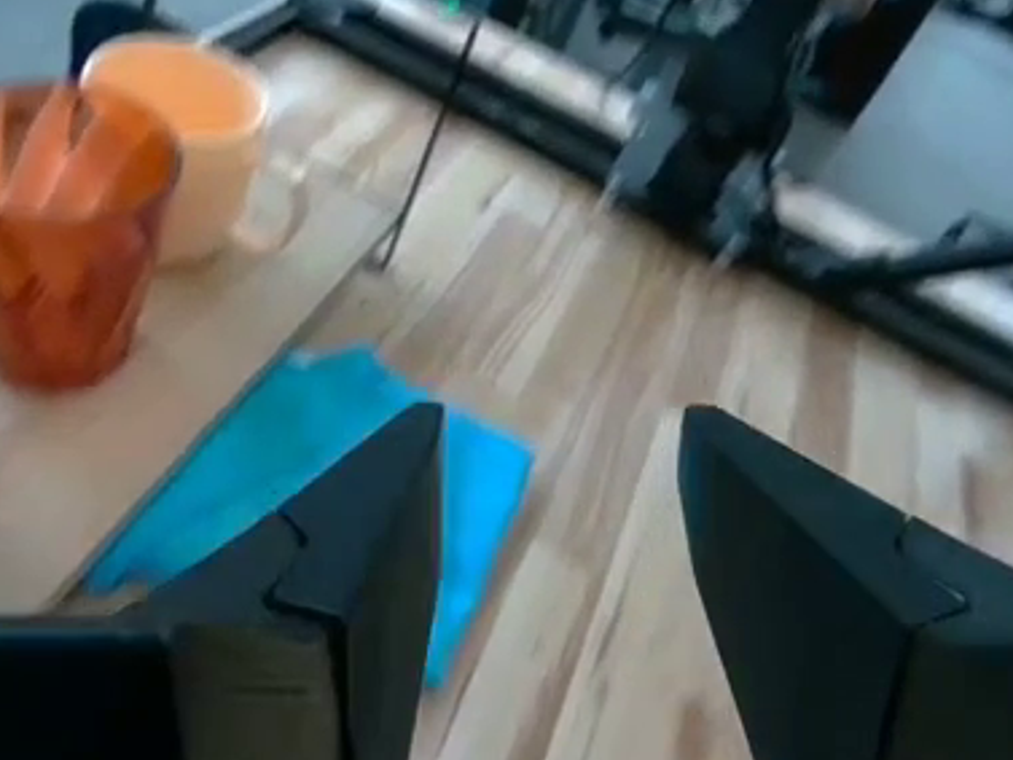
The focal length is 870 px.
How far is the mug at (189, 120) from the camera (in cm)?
45.9
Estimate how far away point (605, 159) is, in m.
0.750
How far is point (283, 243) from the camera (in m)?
0.501
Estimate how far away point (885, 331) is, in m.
0.720
